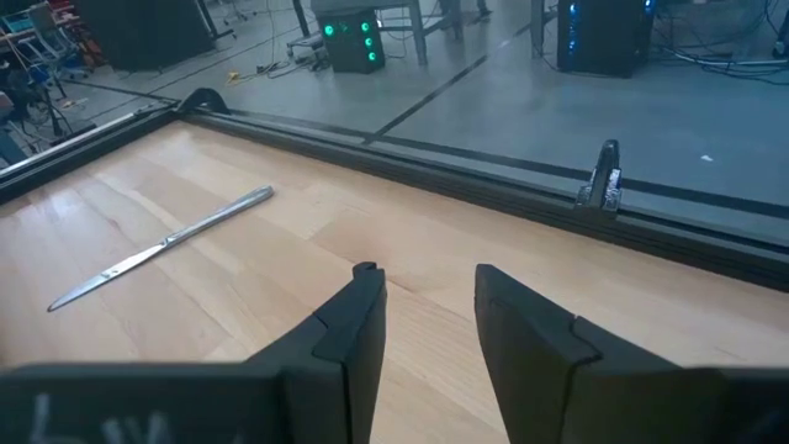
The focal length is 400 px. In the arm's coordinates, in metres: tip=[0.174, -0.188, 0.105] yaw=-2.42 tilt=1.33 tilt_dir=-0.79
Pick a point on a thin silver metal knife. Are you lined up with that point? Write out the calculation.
Thin silver metal knife: pixel (264, 191)
Going straight down, the gripper lands: below the image
Error right in the image ≈ -0.172 m
Error up in the image ≈ 0.283 m
Image right, in the arm's axes = (cos(yaw), sin(yaw)) = (cos(-2.42), sin(-2.42)) = (-0.751, -0.661)
Image up, in the arm's axes = (-sin(yaw), cos(yaw)) = (0.661, -0.751)
Move = error right * image right + error up * image up = -0.172 * (-0.751, -0.661) + 0.283 * (0.661, -0.751) = (0.316, -0.099) m
Target = tip + move = (0.174, -0.188) + (0.316, -0.099) = (0.490, -0.287) m
Distance to move = sqrt(0.316^2 + (-0.099)^2) = 0.331 m
Lined up (within 0.02 m)? 0.331 >= 0.02, so no
